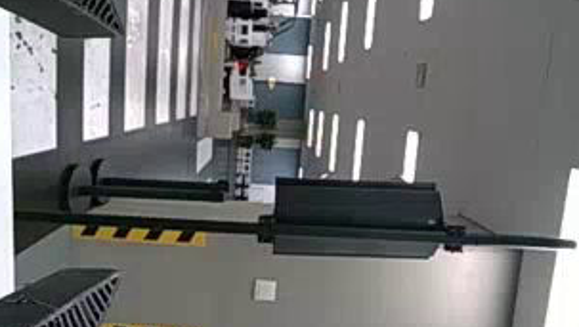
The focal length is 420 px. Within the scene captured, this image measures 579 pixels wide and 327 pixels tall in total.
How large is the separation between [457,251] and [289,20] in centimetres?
955.5

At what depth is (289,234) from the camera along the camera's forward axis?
66.46 inches

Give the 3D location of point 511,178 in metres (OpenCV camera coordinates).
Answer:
(1.425, 0.097, 2.720)

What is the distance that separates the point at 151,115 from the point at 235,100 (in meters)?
5.76

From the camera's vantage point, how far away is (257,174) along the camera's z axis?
1105.1cm

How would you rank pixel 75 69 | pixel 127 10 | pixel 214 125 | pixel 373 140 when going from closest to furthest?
1. pixel 75 69
2. pixel 127 10
3. pixel 373 140
4. pixel 214 125

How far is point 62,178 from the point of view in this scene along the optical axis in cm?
225.7

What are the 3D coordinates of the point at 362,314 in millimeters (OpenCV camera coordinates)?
(441, 925, 2573)

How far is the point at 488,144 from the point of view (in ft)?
9.91

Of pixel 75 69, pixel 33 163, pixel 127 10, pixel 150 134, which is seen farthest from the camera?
pixel 150 134

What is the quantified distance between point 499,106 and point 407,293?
4.719ft

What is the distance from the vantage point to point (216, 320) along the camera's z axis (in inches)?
99.25

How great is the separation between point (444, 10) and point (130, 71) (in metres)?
2.92

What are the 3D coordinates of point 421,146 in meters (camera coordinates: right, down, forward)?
(1.338, -0.179, 4.275)

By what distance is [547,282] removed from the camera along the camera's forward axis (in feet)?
7.65

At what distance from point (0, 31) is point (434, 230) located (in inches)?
64.86

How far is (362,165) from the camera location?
653.2 centimetres

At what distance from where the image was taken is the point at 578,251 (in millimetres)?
2097

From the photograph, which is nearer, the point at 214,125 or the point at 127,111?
the point at 127,111

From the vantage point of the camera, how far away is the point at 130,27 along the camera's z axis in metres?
3.15

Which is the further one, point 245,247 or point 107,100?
point 107,100

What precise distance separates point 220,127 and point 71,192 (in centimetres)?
491.5

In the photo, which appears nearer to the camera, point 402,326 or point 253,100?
point 402,326
